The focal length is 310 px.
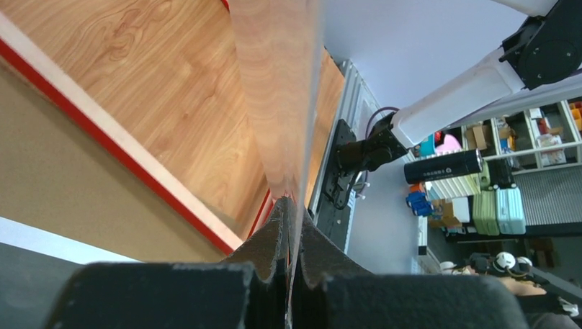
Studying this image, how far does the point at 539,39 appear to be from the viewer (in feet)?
1.223

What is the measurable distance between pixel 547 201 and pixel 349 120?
12.768ft

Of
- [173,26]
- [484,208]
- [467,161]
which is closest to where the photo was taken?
[173,26]

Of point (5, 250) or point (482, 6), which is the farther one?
point (482, 6)

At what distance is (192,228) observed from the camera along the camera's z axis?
35.9 cm

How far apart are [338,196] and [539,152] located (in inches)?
161.16

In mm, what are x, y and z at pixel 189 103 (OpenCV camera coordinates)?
(-129, -78, 399)

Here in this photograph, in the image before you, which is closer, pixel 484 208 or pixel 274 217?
pixel 274 217

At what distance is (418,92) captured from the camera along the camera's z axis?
2.802 feet

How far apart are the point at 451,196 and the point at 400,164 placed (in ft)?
5.368

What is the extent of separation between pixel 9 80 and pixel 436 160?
3.047 feet

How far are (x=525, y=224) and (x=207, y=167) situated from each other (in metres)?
4.094

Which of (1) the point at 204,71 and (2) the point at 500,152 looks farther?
(2) the point at 500,152

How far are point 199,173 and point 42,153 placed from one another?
0.537 ft

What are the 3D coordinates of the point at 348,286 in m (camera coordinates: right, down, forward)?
(0.006, 0.013, 0.033)

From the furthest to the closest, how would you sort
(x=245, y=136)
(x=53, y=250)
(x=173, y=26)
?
1. (x=245, y=136)
2. (x=173, y=26)
3. (x=53, y=250)

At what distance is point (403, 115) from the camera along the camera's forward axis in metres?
0.530

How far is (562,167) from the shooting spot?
3467 millimetres

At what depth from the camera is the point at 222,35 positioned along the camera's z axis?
46.8 centimetres

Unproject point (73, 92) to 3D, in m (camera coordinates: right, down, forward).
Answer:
(-0.203, -0.067, 0.288)

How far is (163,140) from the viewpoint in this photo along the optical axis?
359 mm

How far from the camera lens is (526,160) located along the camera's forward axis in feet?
12.013

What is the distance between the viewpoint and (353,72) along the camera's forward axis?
32.38 inches
